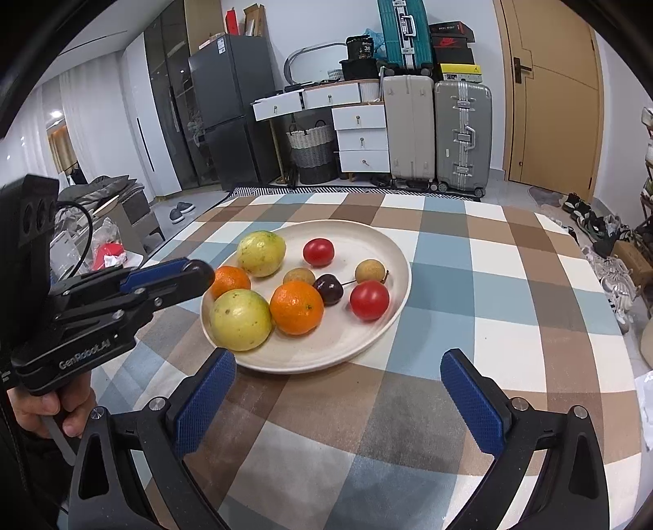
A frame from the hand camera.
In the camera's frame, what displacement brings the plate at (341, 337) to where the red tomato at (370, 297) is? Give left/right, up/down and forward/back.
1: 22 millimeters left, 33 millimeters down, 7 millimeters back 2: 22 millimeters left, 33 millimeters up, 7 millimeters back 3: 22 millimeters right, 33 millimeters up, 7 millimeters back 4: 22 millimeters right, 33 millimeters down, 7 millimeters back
3: 22 millimeters right, 33 millimeters up, 7 millimeters back
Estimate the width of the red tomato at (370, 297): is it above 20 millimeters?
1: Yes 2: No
1: Yes
